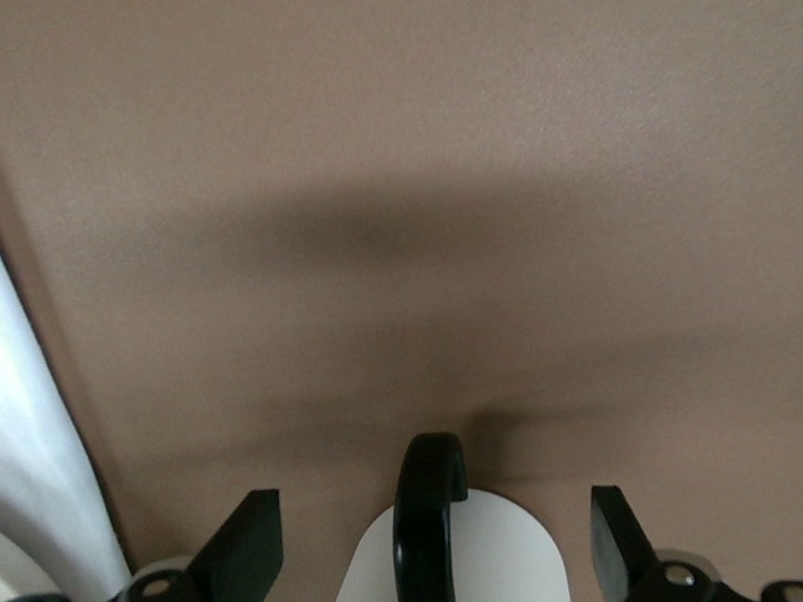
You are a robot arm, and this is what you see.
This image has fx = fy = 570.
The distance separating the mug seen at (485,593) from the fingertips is 1.4 inches.
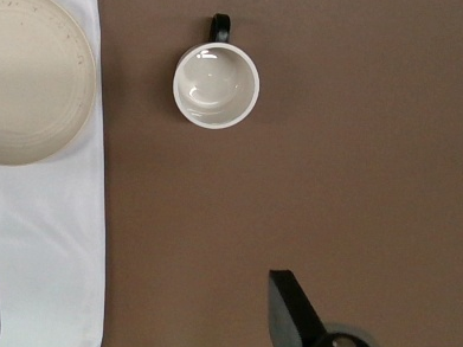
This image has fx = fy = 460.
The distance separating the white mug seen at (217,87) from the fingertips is 17.5 inches.
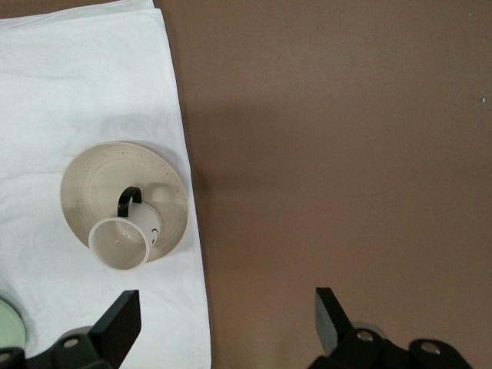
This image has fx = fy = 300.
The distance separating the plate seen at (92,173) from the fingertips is 17.5 inches.
